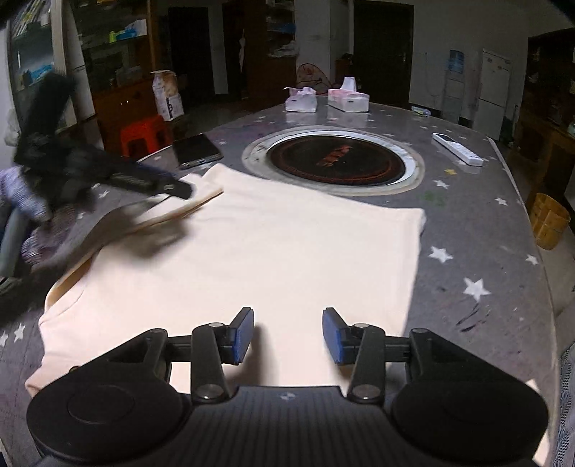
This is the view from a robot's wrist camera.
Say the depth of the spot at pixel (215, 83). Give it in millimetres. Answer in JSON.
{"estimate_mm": 4225}
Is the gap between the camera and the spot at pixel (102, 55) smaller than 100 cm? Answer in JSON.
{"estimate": false}
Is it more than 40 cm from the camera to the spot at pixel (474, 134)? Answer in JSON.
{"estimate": true}
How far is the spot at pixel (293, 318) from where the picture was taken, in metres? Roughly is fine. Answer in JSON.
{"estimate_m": 0.18}
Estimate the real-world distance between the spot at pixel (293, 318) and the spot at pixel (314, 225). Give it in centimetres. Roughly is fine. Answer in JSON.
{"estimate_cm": 11}
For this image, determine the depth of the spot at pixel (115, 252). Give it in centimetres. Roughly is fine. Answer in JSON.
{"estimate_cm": 23}
